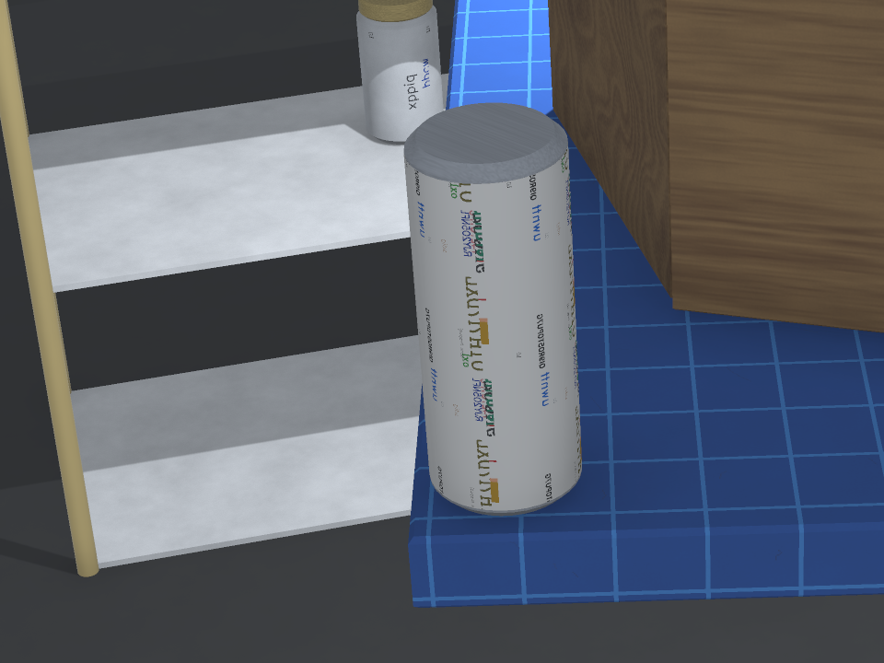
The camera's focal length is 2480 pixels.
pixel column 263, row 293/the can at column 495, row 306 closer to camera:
The can at column 495, row 306
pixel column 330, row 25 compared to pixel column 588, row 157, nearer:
Pixel column 588, row 157
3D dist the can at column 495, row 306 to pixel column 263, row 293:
1.70 metres
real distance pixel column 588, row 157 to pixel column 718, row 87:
0.17 metres
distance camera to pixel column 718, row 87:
0.90 metres
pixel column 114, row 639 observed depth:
2.00 metres
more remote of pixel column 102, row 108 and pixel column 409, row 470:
Pixel column 102, row 108
